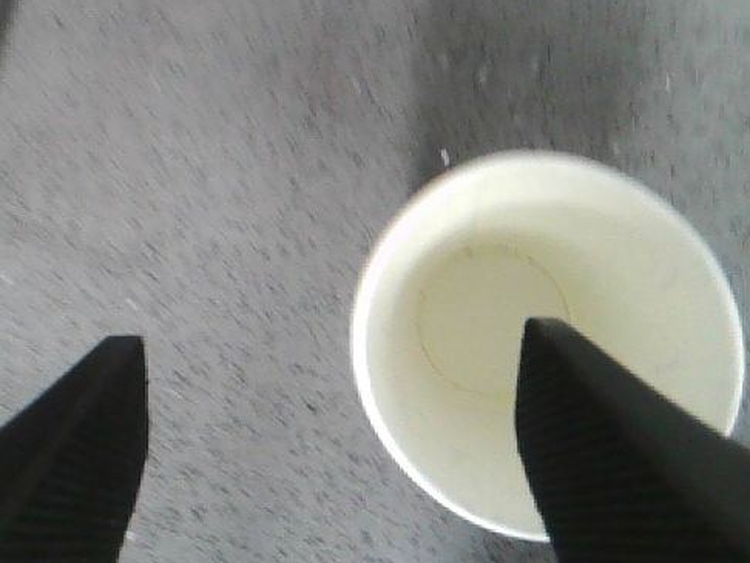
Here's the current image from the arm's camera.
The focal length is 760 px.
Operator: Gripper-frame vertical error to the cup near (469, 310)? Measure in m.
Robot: down: 0.069 m
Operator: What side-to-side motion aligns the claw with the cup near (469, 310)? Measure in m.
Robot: right: 0.051 m
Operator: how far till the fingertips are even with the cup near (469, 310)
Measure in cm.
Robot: approx. 13.4 cm
